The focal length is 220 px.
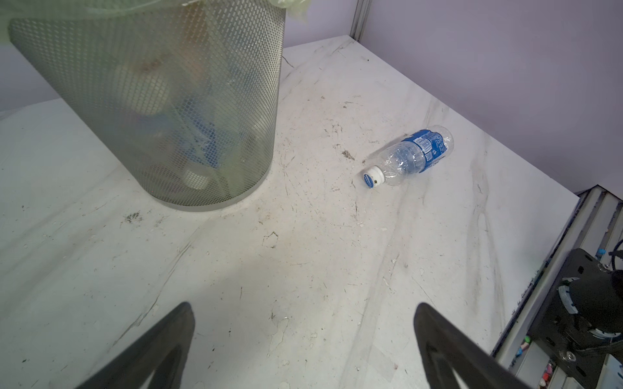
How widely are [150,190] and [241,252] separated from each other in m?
0.148

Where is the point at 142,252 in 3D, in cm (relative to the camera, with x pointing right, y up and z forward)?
(-21.2, -7.3, 28.3)

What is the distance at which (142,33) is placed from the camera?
0.446 feet

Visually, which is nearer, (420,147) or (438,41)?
(420,147)

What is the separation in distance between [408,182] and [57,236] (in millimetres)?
527

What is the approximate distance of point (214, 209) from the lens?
32.5 cm

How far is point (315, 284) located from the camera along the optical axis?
0.288m

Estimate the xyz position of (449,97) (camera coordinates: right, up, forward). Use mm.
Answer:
(404, 249, 620)

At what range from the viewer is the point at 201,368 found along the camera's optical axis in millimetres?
229

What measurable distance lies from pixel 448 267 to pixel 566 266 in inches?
7.96

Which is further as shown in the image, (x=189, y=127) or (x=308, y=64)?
(x=308, y=64)

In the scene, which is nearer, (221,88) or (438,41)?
(221,88)

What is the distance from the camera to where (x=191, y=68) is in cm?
16.4

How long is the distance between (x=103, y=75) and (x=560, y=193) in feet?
2.371

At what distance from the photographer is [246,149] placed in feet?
0.882

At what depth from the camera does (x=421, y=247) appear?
1.104 ft

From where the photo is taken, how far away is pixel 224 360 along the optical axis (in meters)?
0.234

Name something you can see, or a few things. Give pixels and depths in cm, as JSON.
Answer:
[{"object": "bottles", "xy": [199, 142], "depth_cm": 22.5}, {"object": "bin", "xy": [188, 101], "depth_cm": 18.6}]
